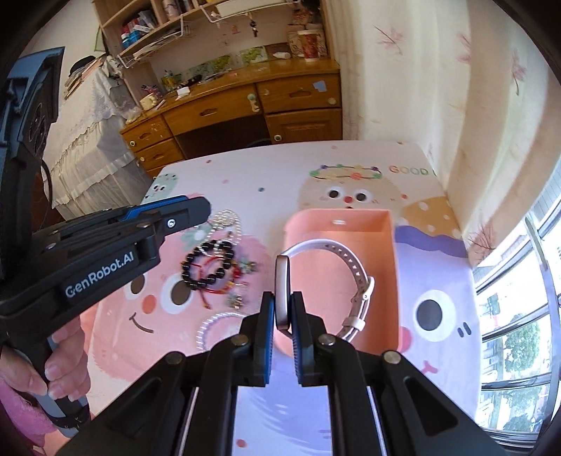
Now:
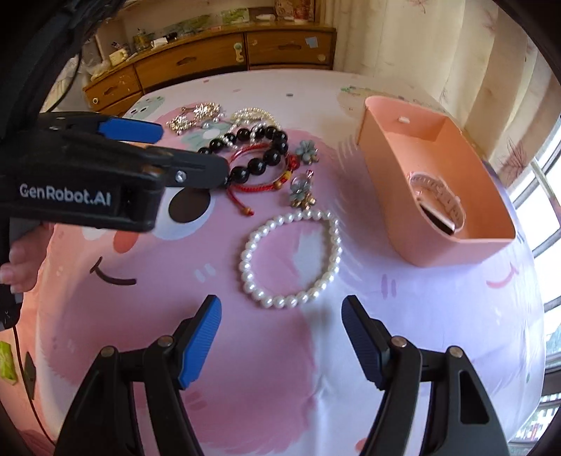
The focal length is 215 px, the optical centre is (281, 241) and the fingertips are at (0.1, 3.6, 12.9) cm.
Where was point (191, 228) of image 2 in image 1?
[180, 309]
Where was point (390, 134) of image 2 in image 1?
[329, 233]
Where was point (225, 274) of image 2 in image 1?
[191, 339]
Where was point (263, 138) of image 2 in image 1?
[224, 249]
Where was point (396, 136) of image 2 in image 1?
[334, 235]
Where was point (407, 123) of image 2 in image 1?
[342, 224]
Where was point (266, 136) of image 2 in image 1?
[224, 249]
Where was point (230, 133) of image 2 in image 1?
[205, 243]
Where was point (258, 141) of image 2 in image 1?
[221, 251]
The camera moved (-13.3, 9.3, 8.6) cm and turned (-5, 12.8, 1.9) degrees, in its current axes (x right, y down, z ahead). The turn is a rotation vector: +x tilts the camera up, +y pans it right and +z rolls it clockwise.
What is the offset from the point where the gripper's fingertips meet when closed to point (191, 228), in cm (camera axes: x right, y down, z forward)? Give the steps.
In image 1: (180, 309)
Lens distortion: too large to triangulate
Estimated depth ≈ 16.1 cm
Right of the camera ≈ -7.2 cm
Down from the camera ≈ -1.0 cm
Offset = (right, down, depth) − fingertips = (-7.2, -1.0, 16.1) − (0.1, 3.6, 12.9) = (-7.3, -4.6, 3.2) cm
Would the fingertips close on that exact spot? no
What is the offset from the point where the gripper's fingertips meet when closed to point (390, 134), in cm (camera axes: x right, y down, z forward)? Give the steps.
In image 1: (329, 233)
Lens distortion: too large to triangulate
Estimated depth ≈ 21.2 cm
Right of the camera ≈ 13.2 cm
Down from the camera ≈ -12.9 cm
Offset = (right, down, depth) − fingertips = (13.2, -12.9, 21.2) − (0.1, 3.6, 12.9) = (13.1, -16.5, 8.3) cm
Would the fingertips close on that exact spot? no
